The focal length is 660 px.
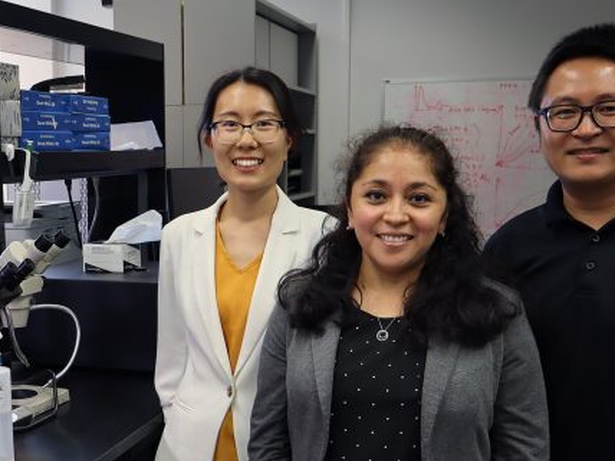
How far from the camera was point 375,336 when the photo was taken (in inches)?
44.6

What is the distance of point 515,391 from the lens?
1093 mm

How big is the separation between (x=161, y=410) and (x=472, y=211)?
2.72ft

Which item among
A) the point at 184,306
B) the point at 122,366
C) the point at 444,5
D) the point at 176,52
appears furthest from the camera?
the point at 444,5

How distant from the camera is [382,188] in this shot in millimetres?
1142

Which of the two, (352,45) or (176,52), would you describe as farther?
(352,45)

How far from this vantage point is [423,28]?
378 cm

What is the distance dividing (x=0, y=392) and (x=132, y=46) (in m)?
1.18

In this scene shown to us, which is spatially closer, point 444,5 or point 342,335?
point 342,335

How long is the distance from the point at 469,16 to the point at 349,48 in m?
0.68

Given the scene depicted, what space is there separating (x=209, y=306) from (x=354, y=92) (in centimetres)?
278

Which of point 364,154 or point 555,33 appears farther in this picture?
point 555,33

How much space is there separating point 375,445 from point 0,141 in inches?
41.3

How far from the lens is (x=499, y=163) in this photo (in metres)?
3.76

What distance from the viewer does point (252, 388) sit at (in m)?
1.37

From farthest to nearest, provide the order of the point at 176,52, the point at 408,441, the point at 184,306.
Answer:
the point at 176,52 > the point at 184,306 > the point at 408,441

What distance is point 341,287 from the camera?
1.19 m

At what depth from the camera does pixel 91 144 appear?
1835 mm

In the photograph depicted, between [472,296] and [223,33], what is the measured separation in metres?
2.30

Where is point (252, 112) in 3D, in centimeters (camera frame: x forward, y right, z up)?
(145, -12, 26)

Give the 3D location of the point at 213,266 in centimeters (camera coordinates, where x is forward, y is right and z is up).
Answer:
(145, -21, -8)

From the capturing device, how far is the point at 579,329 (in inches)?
47.0

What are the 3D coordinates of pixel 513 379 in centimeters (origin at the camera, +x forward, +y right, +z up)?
(109, 33, -24)
